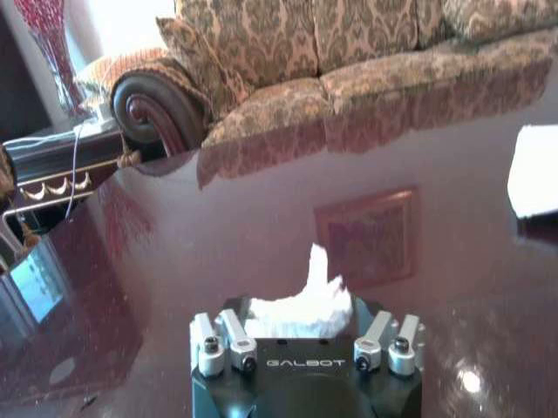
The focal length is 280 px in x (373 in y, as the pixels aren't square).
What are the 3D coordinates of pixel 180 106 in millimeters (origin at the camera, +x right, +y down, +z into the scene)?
(-399, -314, 1110)

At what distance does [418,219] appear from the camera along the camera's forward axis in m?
0.325

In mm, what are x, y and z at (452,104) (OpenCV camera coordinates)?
(346, -165, 571)

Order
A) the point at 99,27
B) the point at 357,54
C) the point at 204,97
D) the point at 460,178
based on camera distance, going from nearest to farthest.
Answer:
the point at 460,178, the point at 204,97, the point at 357,54, the point at 99,27

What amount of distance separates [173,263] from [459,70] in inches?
42.60

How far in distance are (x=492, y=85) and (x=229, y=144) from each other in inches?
23.43

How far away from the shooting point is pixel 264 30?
1530 millimetres

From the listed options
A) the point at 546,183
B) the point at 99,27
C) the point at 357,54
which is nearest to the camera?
the point at 546,183

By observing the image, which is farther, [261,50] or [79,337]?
[261,50]

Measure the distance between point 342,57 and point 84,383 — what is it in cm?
155.3

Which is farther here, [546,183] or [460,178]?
[460,178]

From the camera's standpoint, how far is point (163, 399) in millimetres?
223

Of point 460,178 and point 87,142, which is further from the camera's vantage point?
point 87,142

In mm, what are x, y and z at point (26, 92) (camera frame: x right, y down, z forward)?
(-1702, -603, 1883)

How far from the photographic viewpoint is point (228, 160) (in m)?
0.617

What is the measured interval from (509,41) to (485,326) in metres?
1.265

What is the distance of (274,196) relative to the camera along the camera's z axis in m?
0.445

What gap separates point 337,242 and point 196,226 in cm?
21.7

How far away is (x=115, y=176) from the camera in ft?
2.286

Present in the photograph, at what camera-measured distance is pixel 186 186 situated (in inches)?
21.83

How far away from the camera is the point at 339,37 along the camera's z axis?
1515 mm

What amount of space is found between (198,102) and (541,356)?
1.173 meters

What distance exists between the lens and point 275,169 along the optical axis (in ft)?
1.717
